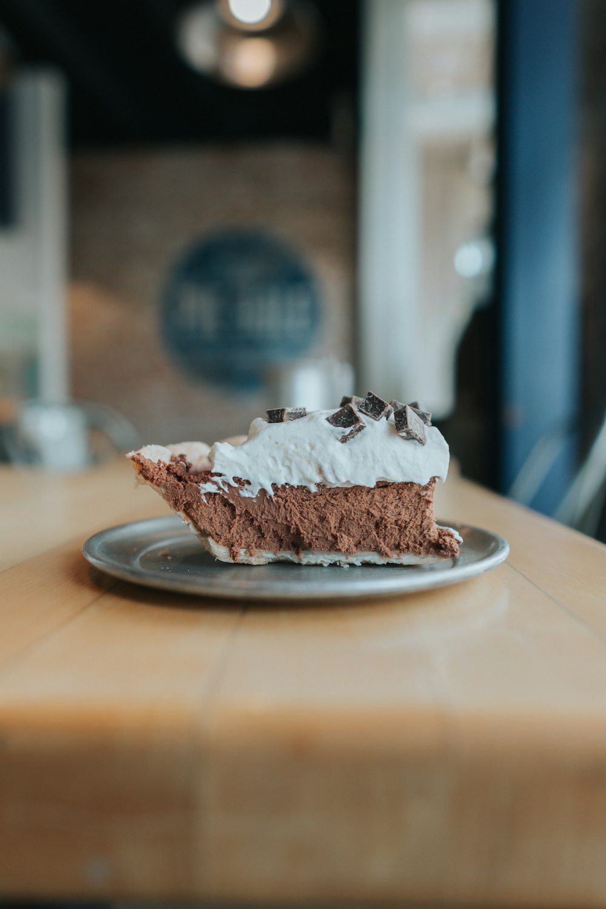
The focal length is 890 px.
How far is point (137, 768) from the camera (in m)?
0.26
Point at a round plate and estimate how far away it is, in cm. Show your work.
Pixel: (276, 581)
Edges: (86, 556), (504, 559)
Span in pixels = √((504 - 86)² + (559 - 556)²) = 418 px
Physical span ≈ 17.6 cm
Depth = focal length × physical span / span in pixels = 890 × 17.6 / 418 = 37.5 cm
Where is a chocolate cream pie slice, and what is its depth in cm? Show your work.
Pixel: (313, 487)
Edges: (139, 479), (444, 479)
Span in pixels = 444 - 139 = 305 px
Physical span ≈ 13.6 cm
Depth = focal length × physical span / span in pixels = 890 × 13.6 / 305 = 39.7 cm
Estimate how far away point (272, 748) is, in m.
0.26
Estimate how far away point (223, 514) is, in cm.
39.8
